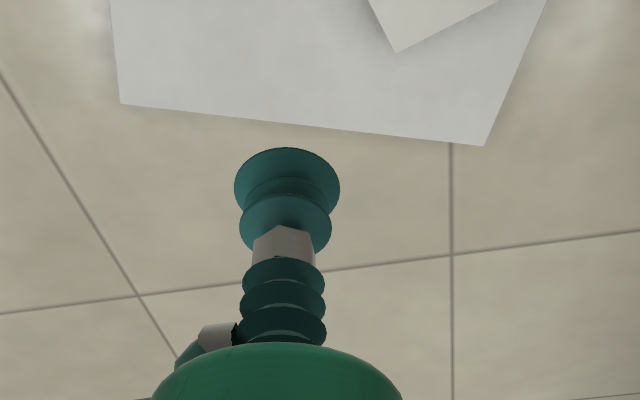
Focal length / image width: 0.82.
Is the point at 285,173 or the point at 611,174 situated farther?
the point at 611,174

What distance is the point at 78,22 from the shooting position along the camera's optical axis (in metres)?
0.466

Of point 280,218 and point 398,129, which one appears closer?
point 280,218

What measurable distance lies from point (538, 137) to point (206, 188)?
0.364 m

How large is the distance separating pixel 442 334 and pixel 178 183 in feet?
1.484

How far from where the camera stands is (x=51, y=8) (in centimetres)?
45.7

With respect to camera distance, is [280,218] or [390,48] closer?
[280,218]

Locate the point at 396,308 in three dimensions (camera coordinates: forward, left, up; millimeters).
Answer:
(746, -108, -153)

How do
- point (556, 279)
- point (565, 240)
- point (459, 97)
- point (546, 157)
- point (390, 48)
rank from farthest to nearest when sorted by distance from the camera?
1. point (556, 279)
2. point (565, 240)
3. point (546, 157)
4. point (459, 97)
5. point (390, 48)

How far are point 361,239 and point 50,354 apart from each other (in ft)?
1.693

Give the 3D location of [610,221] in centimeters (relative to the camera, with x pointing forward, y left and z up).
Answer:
(64.3, -35.3, -2.6)

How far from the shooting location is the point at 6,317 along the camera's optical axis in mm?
738

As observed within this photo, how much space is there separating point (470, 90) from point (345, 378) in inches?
17.68

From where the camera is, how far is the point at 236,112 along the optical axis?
1.606 ft

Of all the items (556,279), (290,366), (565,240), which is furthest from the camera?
(556,279)

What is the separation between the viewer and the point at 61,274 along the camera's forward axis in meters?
0.682

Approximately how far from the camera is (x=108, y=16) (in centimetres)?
46.3

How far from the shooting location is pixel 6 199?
59.7cm

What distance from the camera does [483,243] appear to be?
0.663 meters

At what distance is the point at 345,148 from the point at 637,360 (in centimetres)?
64.3

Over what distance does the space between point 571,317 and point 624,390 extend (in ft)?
0.870

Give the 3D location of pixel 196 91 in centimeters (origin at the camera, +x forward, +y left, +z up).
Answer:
(47.4, 11.1, 9.7)

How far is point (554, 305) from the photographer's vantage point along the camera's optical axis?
2.459 ft
